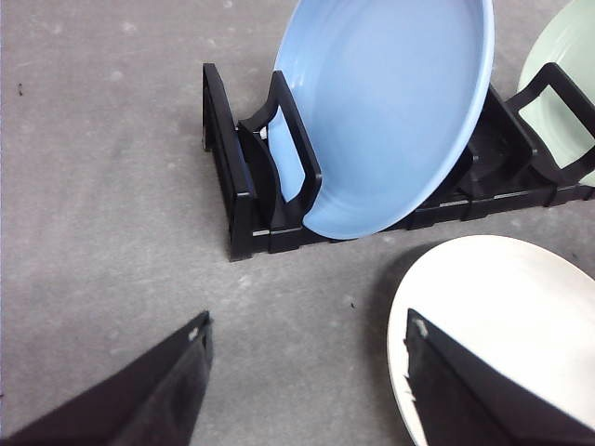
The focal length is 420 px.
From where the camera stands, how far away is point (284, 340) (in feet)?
0.939

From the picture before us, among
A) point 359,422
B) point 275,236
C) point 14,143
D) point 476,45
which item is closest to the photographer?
point 476,45

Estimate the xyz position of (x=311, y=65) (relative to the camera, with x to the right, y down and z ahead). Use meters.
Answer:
(0.002, -0.127, 0.342)

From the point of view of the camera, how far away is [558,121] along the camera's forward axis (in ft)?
1.361

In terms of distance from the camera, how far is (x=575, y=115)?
394mm

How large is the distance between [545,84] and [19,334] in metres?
0.475

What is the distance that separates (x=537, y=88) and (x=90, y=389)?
46.1 cm

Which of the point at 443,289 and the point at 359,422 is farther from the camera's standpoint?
the point at 443,289

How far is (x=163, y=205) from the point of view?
32.5cm

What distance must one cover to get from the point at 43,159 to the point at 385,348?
0.293 meters

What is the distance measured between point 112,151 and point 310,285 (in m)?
0.192

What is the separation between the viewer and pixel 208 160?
1.174 feet

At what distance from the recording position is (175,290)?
29.0 cm

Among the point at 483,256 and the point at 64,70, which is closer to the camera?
the point at 483,256

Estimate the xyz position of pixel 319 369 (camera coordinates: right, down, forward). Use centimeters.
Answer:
(0.6, 9.8, 28.1)

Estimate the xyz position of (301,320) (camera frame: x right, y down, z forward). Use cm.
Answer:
(-0.6, 6.9, 29.7)

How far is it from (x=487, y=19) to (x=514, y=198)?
0.708 ft

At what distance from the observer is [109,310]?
27.4 centimetres

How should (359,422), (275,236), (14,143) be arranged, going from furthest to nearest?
(14,143), (275,236), (359,422)

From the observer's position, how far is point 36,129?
33.9 centimetres

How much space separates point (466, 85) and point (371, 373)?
0.190m

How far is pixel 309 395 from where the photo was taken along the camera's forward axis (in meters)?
0.270

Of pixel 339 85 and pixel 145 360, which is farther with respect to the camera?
pixel 339 85
